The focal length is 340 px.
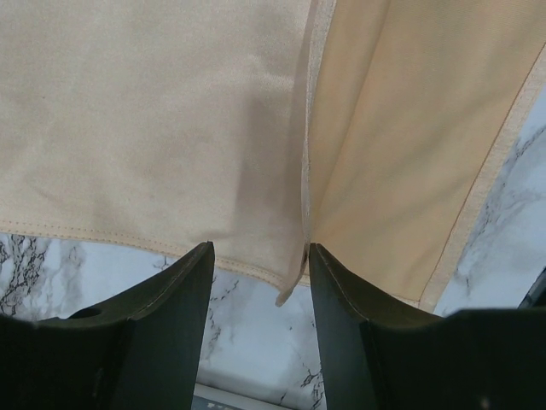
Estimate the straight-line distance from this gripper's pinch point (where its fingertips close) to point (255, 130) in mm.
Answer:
62

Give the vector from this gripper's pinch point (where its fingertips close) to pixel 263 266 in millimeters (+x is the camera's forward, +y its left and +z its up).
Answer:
(50, 1, -16)

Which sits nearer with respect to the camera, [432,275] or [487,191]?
[487,191]

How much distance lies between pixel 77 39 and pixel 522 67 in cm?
20.9

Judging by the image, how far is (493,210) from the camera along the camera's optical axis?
0.575ft

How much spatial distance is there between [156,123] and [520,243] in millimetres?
206

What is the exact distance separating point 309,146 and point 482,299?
13.9 cm

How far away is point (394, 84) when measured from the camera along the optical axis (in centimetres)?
15.7

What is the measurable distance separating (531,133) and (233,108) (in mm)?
145

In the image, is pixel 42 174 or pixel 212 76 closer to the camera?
pixel 212 76

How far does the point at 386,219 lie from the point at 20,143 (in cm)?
20.6

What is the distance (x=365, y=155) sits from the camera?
6.69 inches

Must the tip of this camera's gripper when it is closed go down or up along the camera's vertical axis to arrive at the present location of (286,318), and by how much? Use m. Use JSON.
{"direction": "down", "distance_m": 0.051}

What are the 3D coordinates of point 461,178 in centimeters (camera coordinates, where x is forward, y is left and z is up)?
(17.0, -9.6, 1.5)

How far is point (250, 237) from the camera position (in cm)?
19.3

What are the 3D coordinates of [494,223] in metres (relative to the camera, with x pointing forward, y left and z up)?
(0.178, -0.118, -0.008)

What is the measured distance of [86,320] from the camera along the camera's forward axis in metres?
0.066

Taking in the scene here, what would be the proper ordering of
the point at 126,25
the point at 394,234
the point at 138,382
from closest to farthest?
the point at 138,382, the point at 126,25, the point at 394,234

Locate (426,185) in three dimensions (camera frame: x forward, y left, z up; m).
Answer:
(0.173, -0.079, 0.012)

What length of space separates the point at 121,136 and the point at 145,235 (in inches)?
2.30

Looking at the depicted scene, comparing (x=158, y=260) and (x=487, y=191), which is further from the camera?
(x=158, y=260)

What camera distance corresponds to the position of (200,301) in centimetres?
11.8

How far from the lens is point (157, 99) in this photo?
0.551ft

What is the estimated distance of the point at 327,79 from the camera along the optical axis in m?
0.157

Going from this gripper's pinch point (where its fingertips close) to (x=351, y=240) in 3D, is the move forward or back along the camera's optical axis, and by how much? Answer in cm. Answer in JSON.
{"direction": "forward", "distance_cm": 3.9}

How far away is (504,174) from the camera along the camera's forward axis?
0.168 meters

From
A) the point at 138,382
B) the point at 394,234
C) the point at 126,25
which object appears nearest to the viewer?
the point at 138,382
